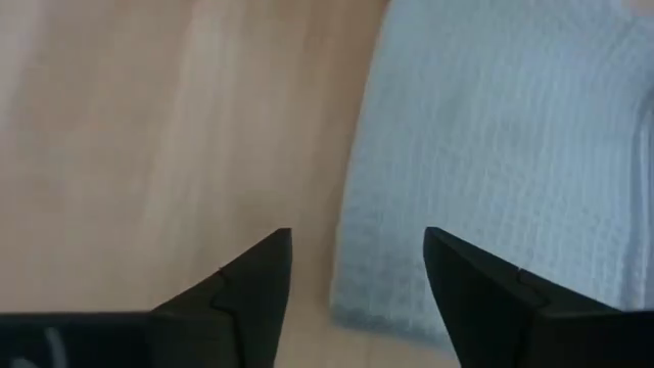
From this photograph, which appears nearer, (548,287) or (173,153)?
(548,287)

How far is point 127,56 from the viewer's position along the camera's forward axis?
0.127 meters

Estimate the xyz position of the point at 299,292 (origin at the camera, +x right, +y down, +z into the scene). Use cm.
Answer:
(-1.2, 4.3, 13.4)

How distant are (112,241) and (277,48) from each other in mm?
102

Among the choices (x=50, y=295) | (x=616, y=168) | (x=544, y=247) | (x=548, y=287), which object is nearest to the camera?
(x=548, y=287)

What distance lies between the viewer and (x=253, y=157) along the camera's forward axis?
0.136m

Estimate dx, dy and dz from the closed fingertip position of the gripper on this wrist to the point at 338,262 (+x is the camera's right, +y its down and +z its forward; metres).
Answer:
(-0.006, 0.013, 0.031)

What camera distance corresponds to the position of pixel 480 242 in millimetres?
162

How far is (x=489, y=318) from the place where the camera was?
0.070 meters

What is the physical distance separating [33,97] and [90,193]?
1.56 inches

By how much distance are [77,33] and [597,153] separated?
0.874 ft

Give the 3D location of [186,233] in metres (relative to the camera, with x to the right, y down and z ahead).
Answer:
(-0.054, 0.018, 0.125)

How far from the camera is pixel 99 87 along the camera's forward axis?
0.123 metres

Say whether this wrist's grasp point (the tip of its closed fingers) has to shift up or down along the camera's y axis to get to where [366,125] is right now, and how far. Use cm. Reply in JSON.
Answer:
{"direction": "up", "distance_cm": 4.8}

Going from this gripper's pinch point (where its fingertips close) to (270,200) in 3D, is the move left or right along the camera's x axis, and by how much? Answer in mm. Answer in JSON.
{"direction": "left", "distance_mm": 34}

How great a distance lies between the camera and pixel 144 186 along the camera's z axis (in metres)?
0.123

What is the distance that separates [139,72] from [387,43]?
0.112 m

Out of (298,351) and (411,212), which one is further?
(411,212)

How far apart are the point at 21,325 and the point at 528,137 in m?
0.208

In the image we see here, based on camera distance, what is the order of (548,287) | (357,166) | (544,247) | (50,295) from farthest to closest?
(544,247), (357,166), (50,295), (548,287)

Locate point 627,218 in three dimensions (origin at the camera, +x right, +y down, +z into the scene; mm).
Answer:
(177, 19, 194)

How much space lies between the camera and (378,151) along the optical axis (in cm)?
15.3

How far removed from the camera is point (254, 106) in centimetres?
14.0

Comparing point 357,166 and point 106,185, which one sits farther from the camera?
point 357,166

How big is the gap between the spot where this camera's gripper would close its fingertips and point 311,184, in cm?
4.2

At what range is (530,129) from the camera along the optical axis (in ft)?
0.596

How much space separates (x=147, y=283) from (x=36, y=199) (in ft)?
0.154
